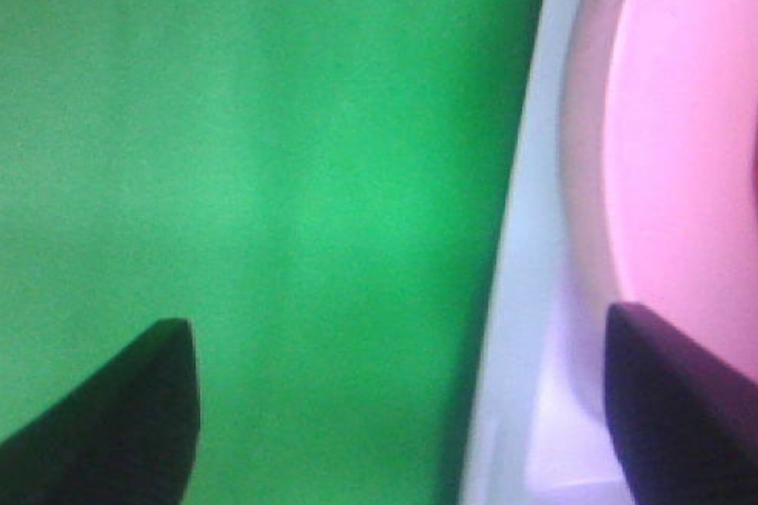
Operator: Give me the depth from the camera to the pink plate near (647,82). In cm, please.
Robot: 21.8 centimetres
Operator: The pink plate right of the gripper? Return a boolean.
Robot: true
